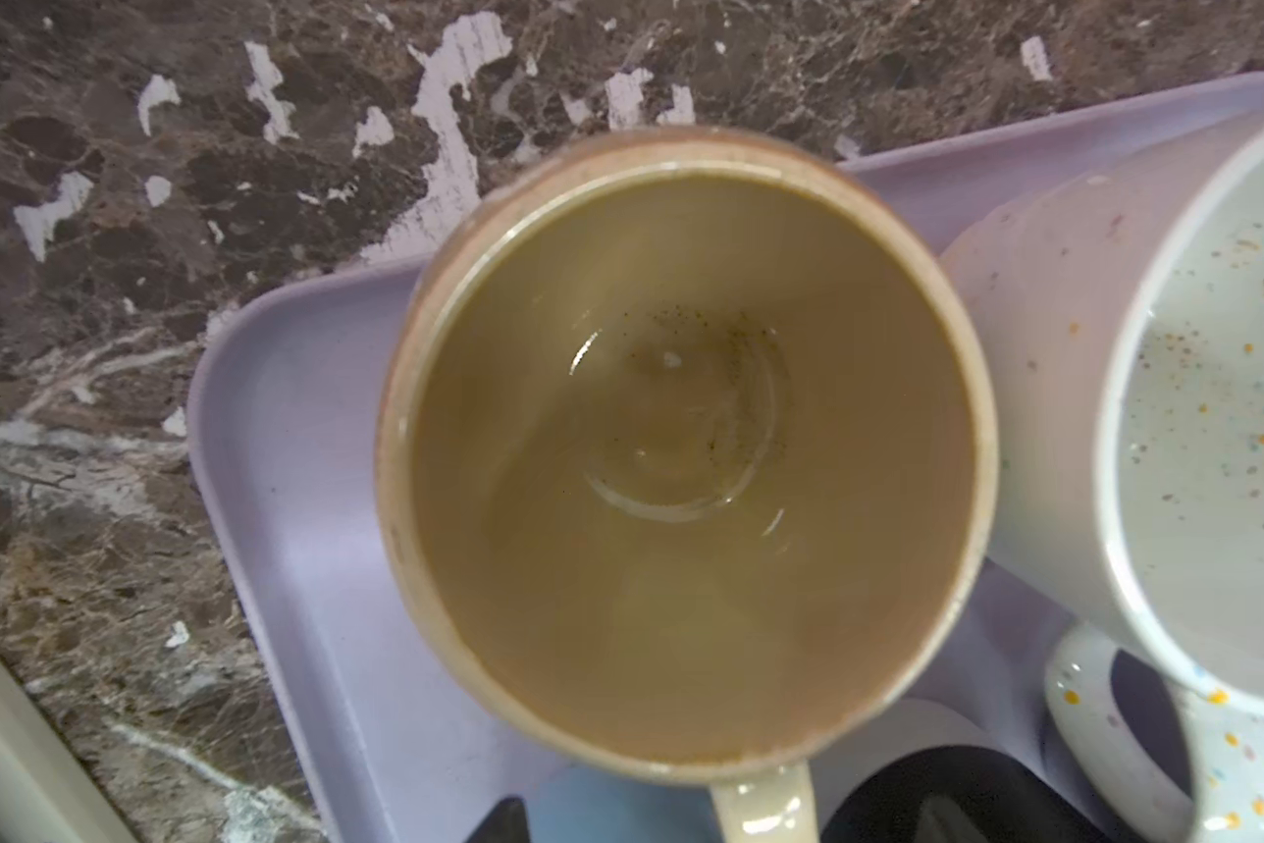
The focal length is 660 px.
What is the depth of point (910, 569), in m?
0.106
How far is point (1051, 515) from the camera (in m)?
0.103
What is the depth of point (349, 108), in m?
0.157
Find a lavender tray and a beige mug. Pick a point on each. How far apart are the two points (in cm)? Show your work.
Lavender tray: at (406, 762), depth ≈ 18.2 cm
Beige mug: at (688, 439), depth ≈ 16.1 cm
Offset across the image ≈ 11.4 cm
Depth offset = 18.2 - 16.1 = 2.1 cm
Straight-line distance = √(offset across the image² + depth offset²) = √(11.4² + 2.1²) = 11.6 cm
